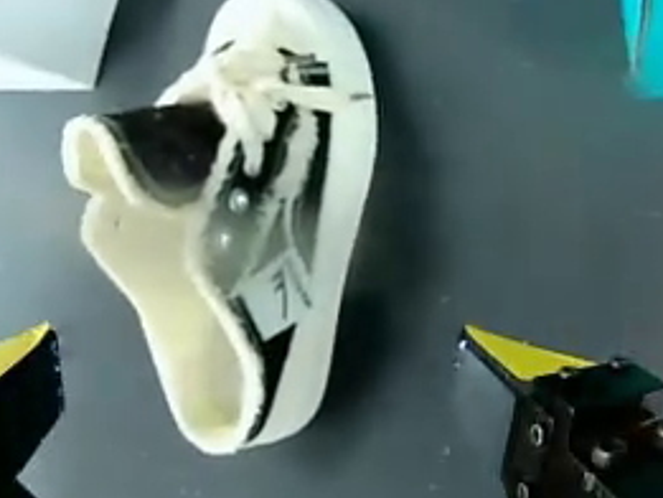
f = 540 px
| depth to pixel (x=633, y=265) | 0.220 meters |
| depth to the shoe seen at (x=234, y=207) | 0.226 meters |
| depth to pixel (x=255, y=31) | 0.250 meters |
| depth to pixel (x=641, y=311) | 0.217 meters |
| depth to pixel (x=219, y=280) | 0.224 meters |
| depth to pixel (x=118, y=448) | 0.367 meters |
